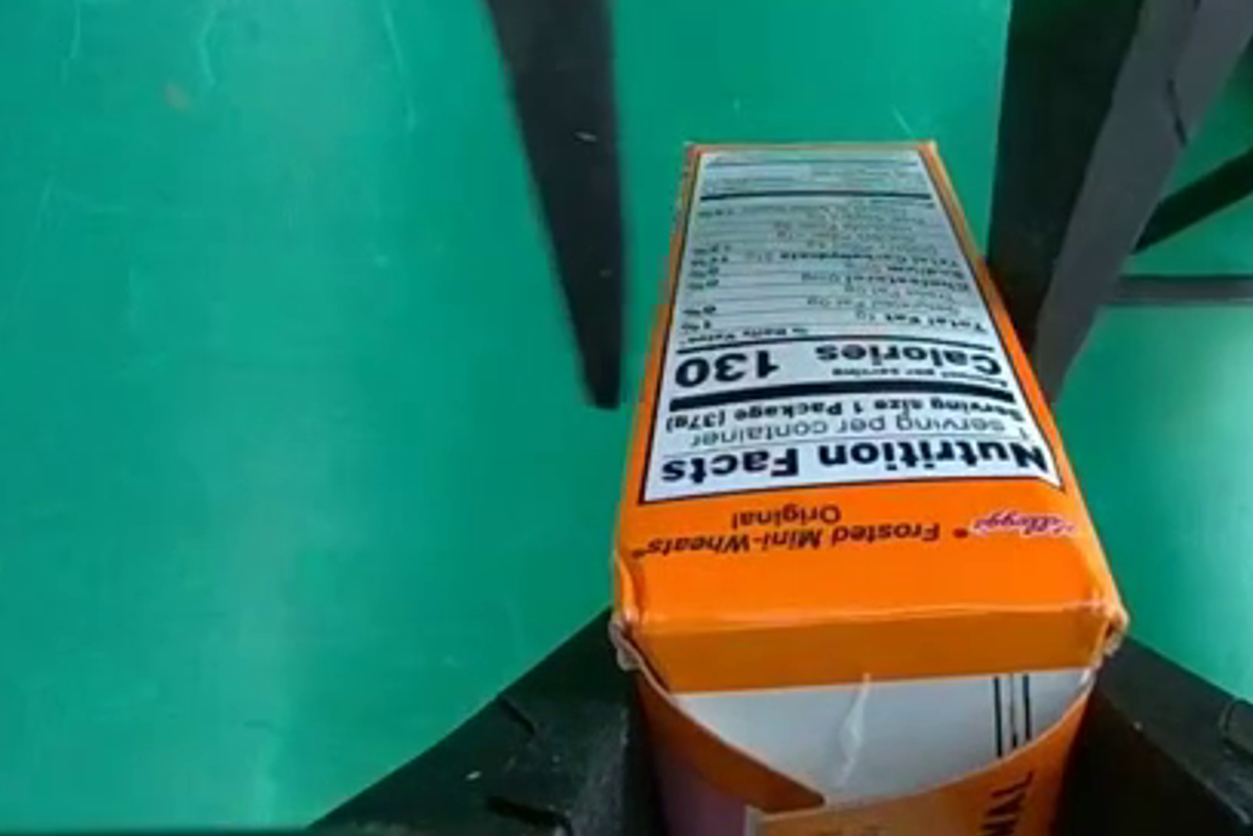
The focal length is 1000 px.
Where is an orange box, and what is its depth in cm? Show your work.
Pixel: (843, 496)
Endpoints: (615, 579), (1113, 579)
Size in the image = 1113 - 615 = 498 px
True size ≈ 3.5 cm
Distance = focal length × true size / size in the image = 1000 × 3.5 / 498 = 7.0 cm
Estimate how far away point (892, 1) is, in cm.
35.2
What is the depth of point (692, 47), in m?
0.326
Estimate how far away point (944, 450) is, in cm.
8.0
